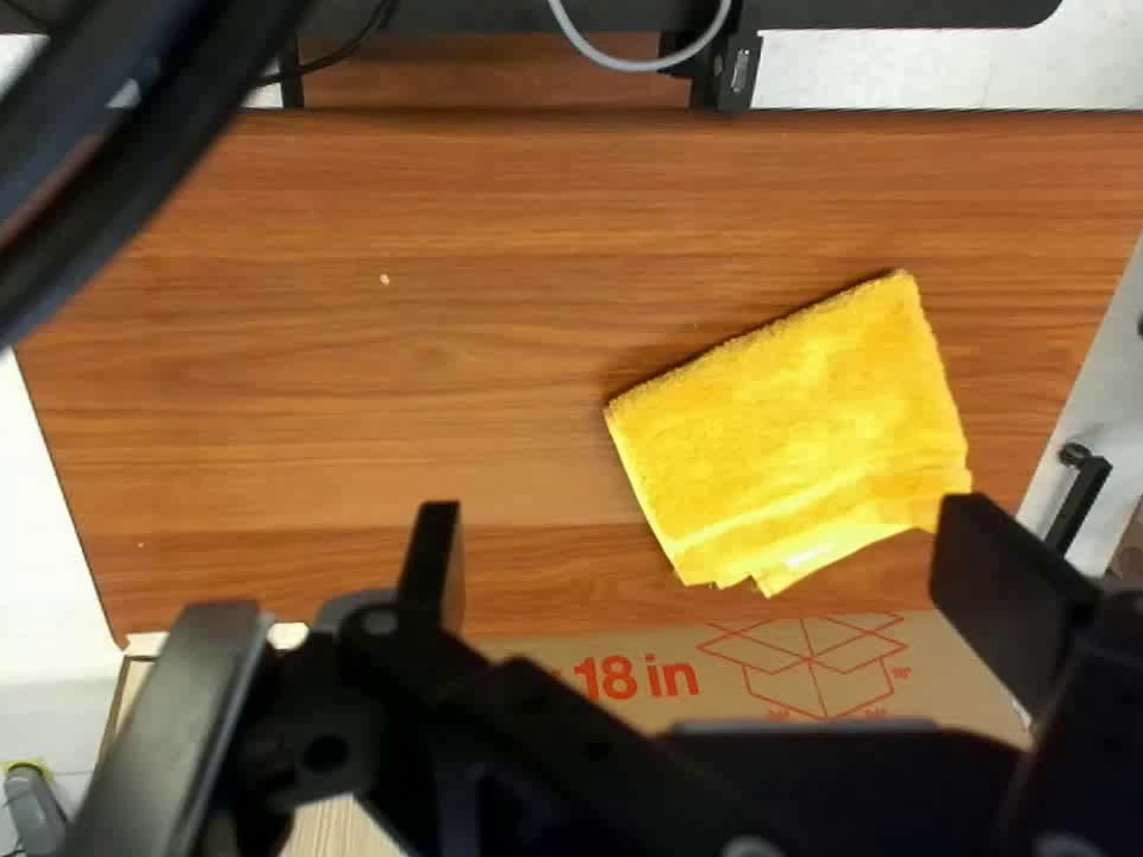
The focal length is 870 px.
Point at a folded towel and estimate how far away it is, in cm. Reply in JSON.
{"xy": [800, 435], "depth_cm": 50.7}
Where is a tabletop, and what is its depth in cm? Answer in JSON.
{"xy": [291, 404], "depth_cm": 48.7}
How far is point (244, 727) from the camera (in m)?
0.100
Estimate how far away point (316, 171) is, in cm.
41.3
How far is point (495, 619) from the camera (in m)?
0.593
